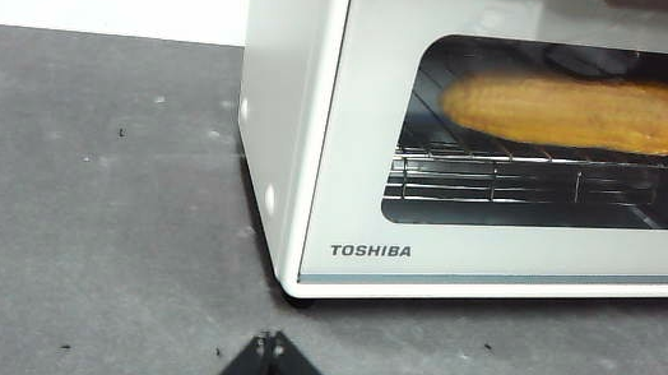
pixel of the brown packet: Not found
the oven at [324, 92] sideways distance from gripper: Right by 2.1 cm
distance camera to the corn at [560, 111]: 25.4 cm
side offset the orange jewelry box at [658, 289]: No orange jewelry box visible
